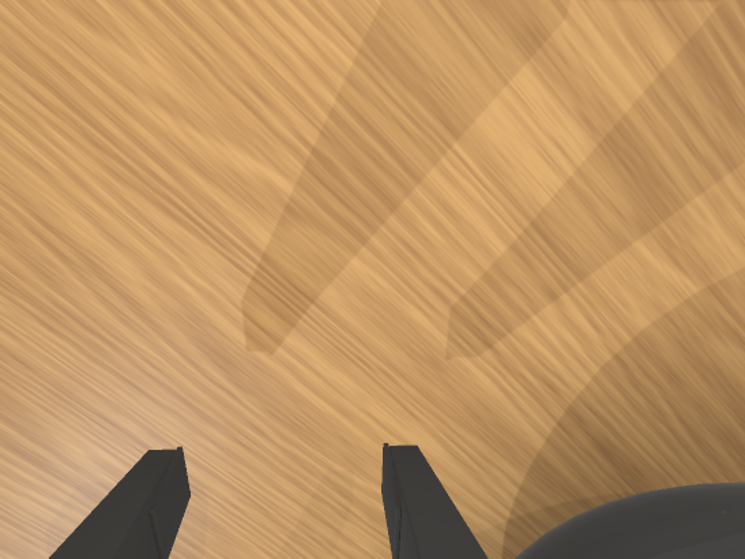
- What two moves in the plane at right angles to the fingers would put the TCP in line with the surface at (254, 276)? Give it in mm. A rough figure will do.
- Left 8mm; up 38mm.
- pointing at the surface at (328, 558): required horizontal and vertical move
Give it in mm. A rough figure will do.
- Right 11mm; down 57mm.
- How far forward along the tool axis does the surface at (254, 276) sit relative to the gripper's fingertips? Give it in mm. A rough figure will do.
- 23mm.
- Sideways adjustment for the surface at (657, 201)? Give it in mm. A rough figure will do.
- Right 81mm.
